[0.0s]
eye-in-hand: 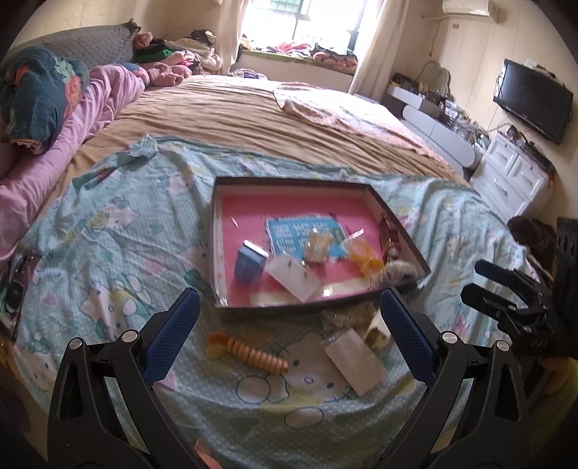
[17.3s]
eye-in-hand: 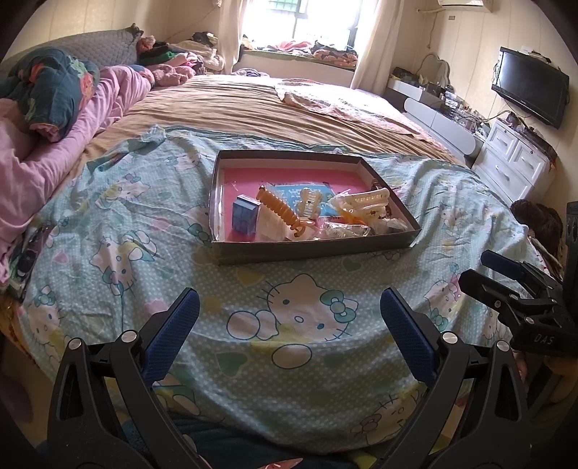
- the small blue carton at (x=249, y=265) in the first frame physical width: 3.2 centimeters
